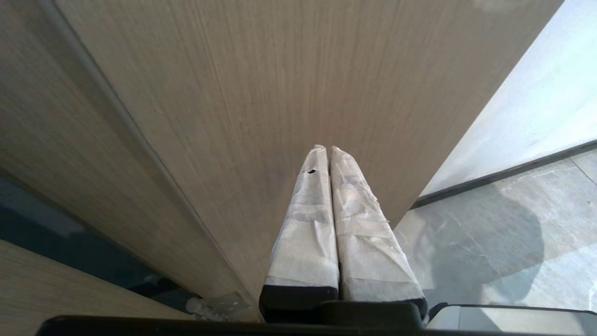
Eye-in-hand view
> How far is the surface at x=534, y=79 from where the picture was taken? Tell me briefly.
From the viewpoint of this photo, the surface at x=534, y=79 is 0.503 metres away.
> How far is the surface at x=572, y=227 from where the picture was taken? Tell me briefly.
From the viewpoint of this photo, the surface at x=572, y=227 is 0.828 metres away.
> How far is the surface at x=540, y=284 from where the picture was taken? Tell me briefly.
From the viewpoint of this photo, the surface at x=540, y=284 is 0.749 metres away.
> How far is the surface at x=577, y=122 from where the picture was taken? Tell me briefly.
From the viewpoint of this photo, the surface at x=577, y=122 is 0.753 metres away.
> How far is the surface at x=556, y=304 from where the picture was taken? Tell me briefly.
From the viewpoint of this photo, the surface at x=556, y=304 is 0.728 metres away.
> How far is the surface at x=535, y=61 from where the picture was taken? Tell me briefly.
From the viewpoint of this photo, the surface at x=535, y=61 is 0.460 metres away.
